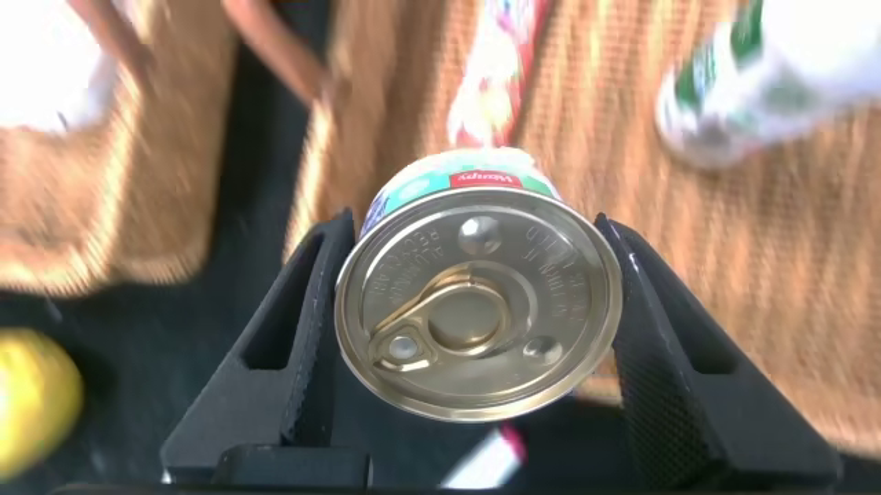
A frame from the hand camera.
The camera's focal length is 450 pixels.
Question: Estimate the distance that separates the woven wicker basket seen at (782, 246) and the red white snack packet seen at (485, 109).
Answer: About 6.3 inches.

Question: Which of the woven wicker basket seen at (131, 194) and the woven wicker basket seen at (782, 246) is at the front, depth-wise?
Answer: The woven wicker basket seen at (131, 194).

